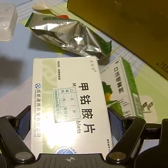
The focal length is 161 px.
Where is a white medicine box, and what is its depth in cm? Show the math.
Position in the image: (71, 94)
Edge pixels: (31, 108), (106, 107)
Apparent span = √((106 - 31)² + (108 - 107)²) = 75 px
Real span ≈ 6.2 cm
Distance = focal length × real span / apparent span = 161 × 6.2 / 75 = 13.3 cm
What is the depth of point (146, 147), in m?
0.220
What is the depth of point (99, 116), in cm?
12.4
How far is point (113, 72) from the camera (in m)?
0.267
